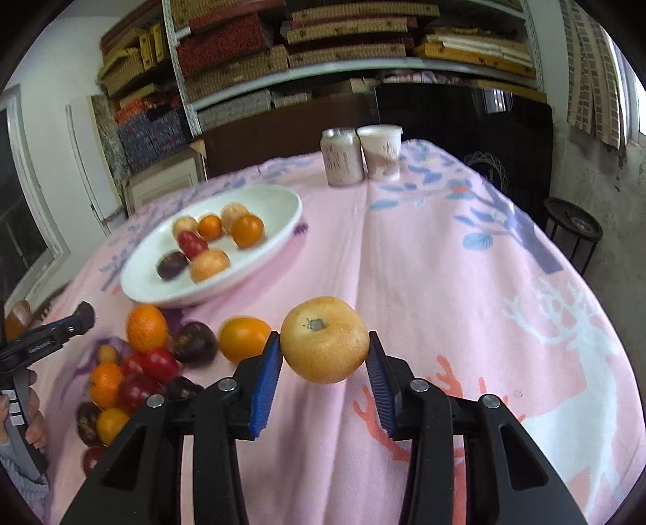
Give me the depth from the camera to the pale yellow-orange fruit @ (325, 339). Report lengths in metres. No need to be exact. 0.10 m from the camera.
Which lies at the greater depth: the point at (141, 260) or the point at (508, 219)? The point at (141, 260), I'd say.
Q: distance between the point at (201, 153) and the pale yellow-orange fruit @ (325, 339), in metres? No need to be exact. approx 1.27 m
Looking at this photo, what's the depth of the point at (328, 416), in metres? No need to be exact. I'd say 0.13 m.
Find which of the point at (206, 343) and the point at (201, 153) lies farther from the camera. That's the point at (201, 153).
